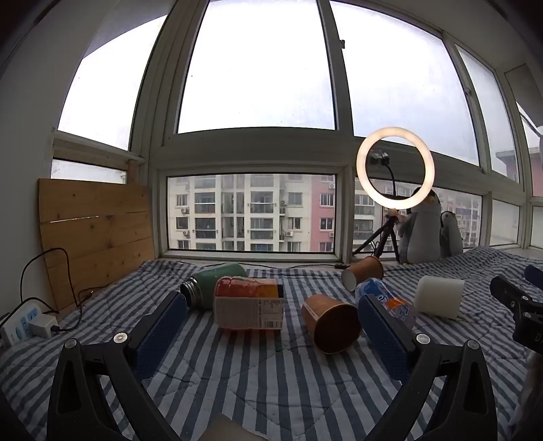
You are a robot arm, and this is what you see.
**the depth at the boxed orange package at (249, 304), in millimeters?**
271 mm

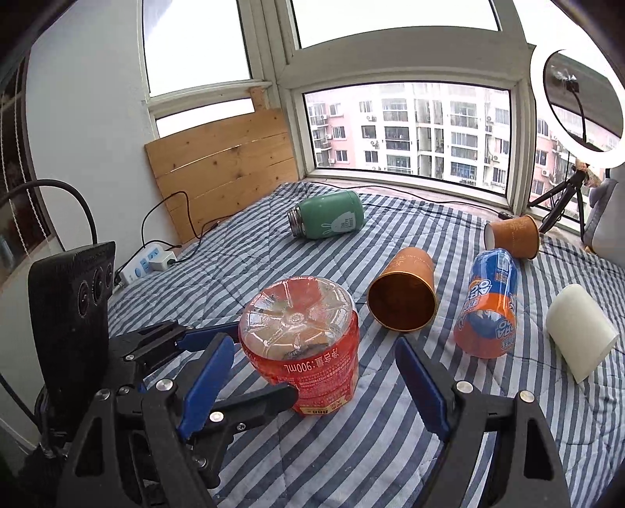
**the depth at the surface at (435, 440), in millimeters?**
143 mm

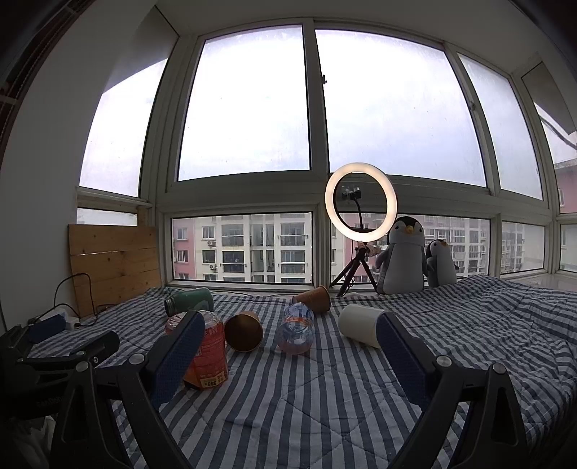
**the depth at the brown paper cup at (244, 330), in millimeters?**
380 mm

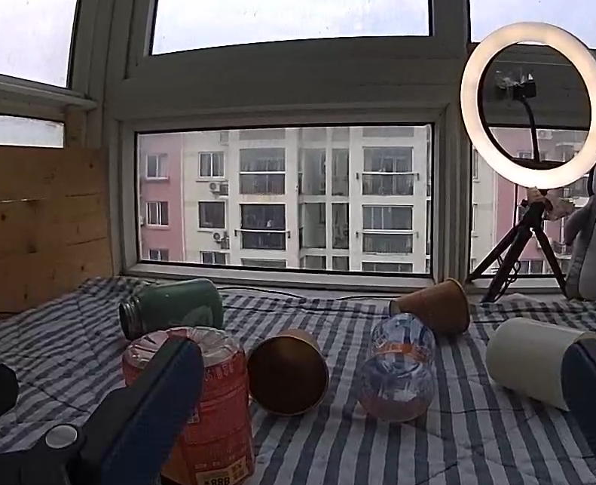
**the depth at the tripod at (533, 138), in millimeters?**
639 mm

